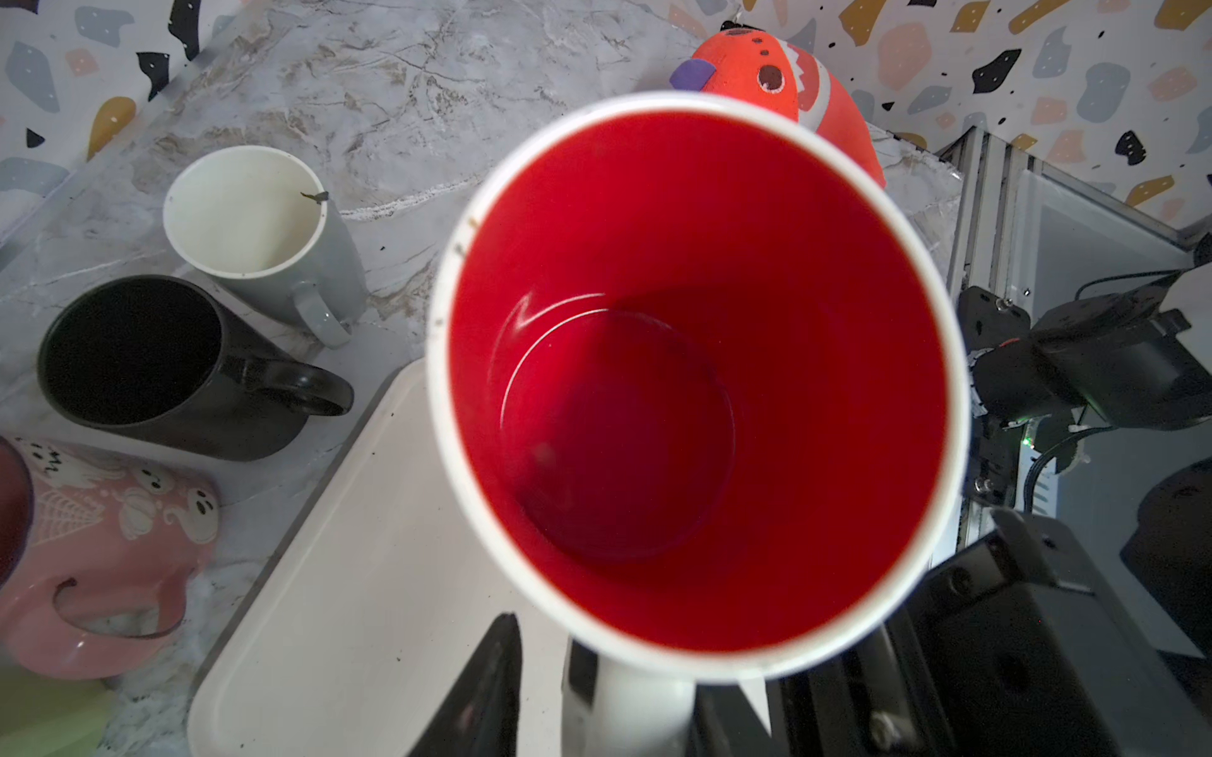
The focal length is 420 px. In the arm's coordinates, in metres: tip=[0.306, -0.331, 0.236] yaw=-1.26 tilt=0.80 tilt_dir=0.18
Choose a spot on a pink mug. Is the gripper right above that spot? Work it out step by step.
Pink mug: pixel (107, 522)
Where the gripper would land: (594, 644)
Error right in the picture ≈ -0.219 m
Error up in the picture ≈ 0.032 m
Picture right, in the arm's axes = (cos(yaw), sin(yaw)) = (cos(-1.26), sin(-1.26)) = (0.306, -0.952)
Picture up, in the arm's axes = (-sin(yaw), cos(yaw)) = (0.952, 0.306)
Move = error right · picture right + error up · picture up = -0.219 · (0.306, -0.952) + 0.032 · (0.952, 0.306) = (-0.037, 0.218) m
Target = tip + move = (0.306, -0.331) + (-0.037, 0.218) = (0.269, -0.113) m
Length of the move = √((-0.037)² + 0.218²) = 0.221 m
Lined up (within 0.02 m)? 0.221 ≥ 0.02, so no
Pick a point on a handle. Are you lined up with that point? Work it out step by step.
Handle: pixel (317, 316)
Where the gripper would land: (594, 644)
Error right in the picture ≈ -0.142 m
Error up in the picture ≈ 0.139 m
Picture right, in the arm's axes = (cos(yaw), sin(yaw)) = (cos(-1.26), sin(-1.26)) = (0.306, -0.952)
Picture up, in the arm's axes = (-sin(yaw), cos(yaw)) = (0.952, 0.306)
Move = error right · picture right + error up · picture up = -0.142 · (0.306, -0.952) + 0.139 · (0.952, 0.306) = (0.089, 0.178) m
Target = tip + move = (0.306, -0.331) + (0.089, 0.178) = (0.395, -0.153) m
Length of the move = √(0.089² + 0.178²) = 0.199 m
Lined up (within 0.02 m)? 0.199 ≥ 0.02, so no
